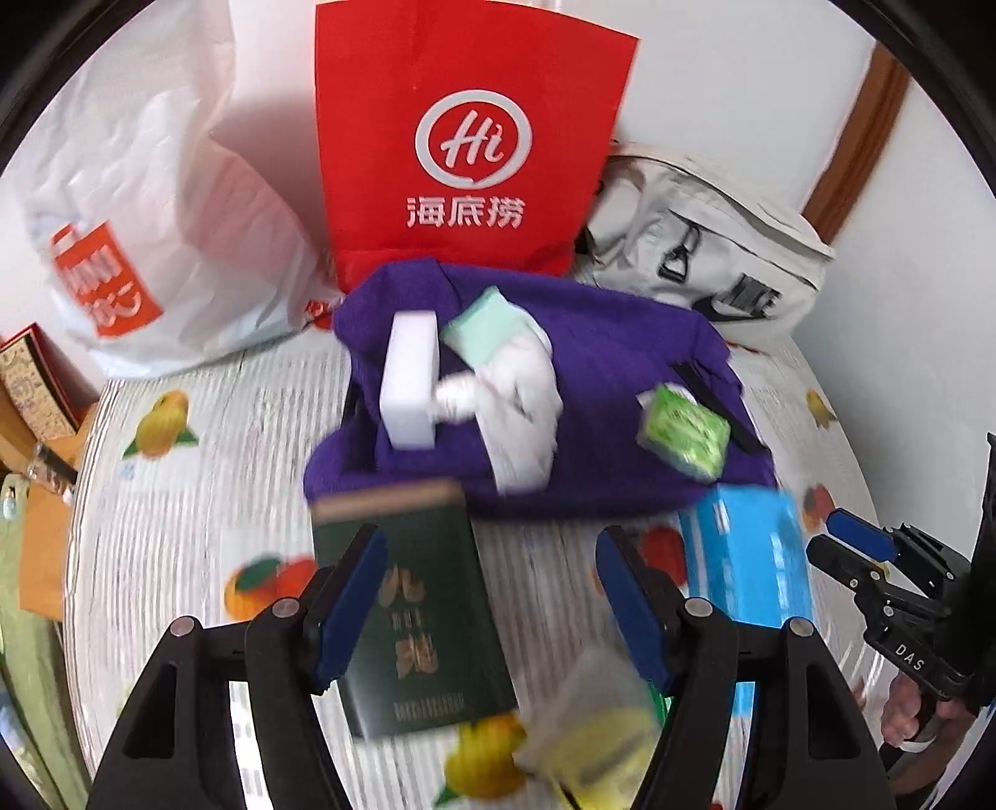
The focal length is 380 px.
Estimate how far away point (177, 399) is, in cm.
24.5
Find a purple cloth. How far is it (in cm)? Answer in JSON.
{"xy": [591, 374], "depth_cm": 32.0}
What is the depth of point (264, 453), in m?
0.241
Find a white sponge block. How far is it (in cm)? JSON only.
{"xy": [408, 380], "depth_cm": 22.3}
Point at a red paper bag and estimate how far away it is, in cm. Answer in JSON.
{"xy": [460, 137], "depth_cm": 21.4}
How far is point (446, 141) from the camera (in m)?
0.216
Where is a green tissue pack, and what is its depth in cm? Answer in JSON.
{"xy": [685, 433], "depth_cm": 27.2}
